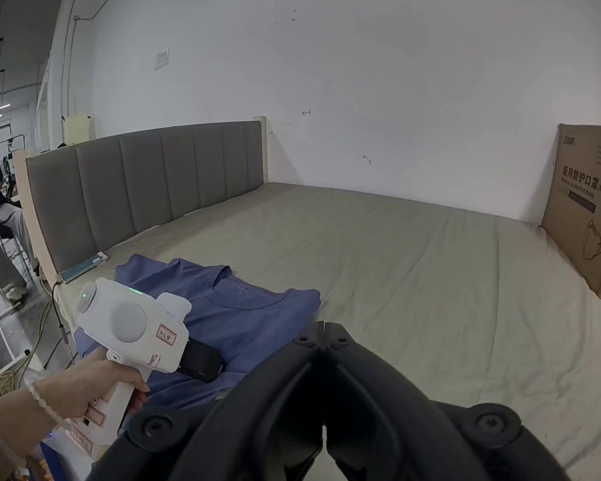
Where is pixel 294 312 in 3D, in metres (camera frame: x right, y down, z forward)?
(-0.012, 0.125, 0.412)

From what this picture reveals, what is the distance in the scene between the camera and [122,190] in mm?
654

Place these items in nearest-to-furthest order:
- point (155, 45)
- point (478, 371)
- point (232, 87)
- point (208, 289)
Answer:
point (478, 371) < point (208, 289) < point (232, 87) < point (155, 45)

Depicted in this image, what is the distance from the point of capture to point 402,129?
0.949 metres

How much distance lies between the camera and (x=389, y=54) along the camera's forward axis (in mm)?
820

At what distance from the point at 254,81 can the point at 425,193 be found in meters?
1.112

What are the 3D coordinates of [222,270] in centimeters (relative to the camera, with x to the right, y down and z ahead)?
(-17.8, 7.0, 53.3)

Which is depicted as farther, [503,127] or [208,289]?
[503,127]

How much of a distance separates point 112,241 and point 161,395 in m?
0.613

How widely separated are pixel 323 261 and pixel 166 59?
2.046 m

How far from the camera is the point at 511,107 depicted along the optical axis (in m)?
0.658

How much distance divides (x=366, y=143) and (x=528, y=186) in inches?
31.90

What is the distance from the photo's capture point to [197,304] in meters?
0.444

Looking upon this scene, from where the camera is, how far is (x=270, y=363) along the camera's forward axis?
0.263ft

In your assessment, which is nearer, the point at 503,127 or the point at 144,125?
the point at 503,127

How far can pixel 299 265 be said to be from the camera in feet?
1.872

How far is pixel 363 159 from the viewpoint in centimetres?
109.5

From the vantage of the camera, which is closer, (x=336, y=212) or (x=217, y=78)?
(x=336, y=212)

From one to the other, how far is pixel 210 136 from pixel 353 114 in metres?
0.660

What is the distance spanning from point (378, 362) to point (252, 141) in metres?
1.276

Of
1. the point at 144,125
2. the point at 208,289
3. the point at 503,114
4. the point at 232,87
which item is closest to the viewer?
the point at 208,289

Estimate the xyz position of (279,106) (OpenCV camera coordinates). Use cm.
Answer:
(-12.6, -71.9, 117.9)

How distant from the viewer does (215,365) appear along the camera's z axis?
296 millimetres
